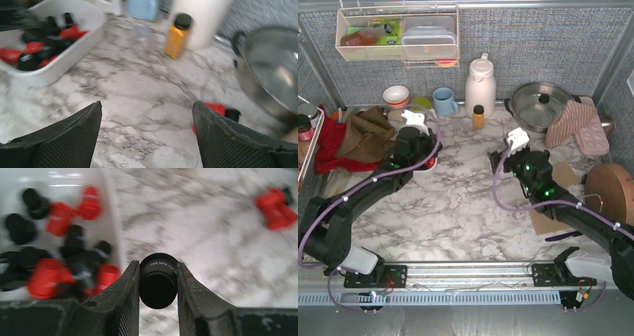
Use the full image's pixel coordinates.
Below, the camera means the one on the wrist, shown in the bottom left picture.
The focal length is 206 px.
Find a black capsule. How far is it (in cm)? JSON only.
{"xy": [158, 288], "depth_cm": 12.5}
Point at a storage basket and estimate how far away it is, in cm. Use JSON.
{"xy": [63, 169], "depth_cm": 29.3}
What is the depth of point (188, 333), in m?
0.068
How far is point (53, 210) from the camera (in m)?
0.276
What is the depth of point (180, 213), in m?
0.364
